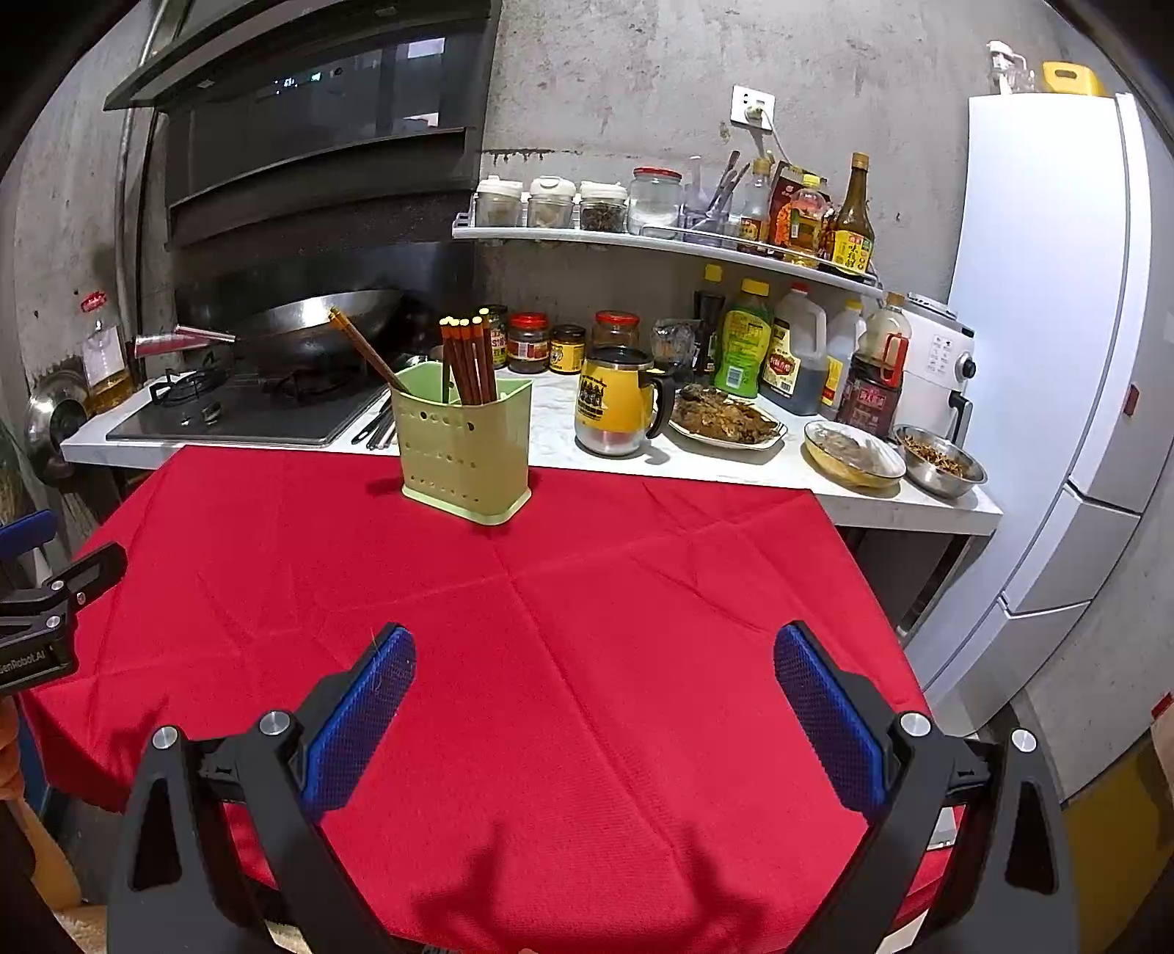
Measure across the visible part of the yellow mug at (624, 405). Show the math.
True size ≈ 14.2 cm
Edges: (618, 455), (632, 347)
Apparent size = √((632 - 618)² + (455 - 347)²) = 109 px
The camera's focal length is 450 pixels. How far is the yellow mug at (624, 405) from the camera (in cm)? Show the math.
Depth = focal length × true size / apparent size = 450 × 14.2 / 109 = 58.6 cm
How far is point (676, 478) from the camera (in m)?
0.573
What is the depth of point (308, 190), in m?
0.643
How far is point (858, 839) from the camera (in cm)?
20.2
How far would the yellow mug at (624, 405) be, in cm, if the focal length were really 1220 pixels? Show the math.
Depth = focal length × true size / apparent size = 1220 × 14.2 / 109 = 158.9 cm
